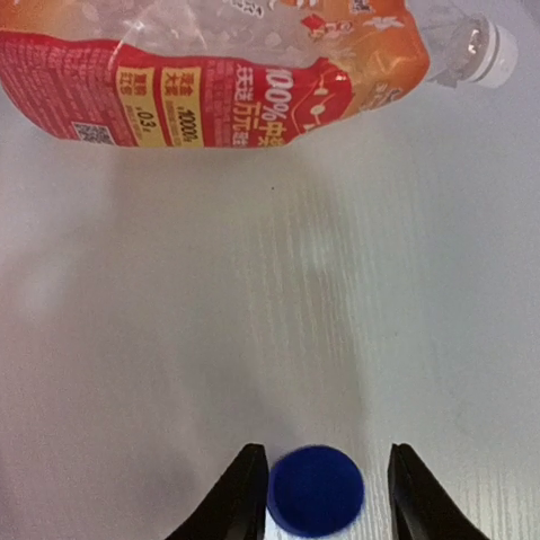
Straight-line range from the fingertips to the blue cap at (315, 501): 1 centimeter.
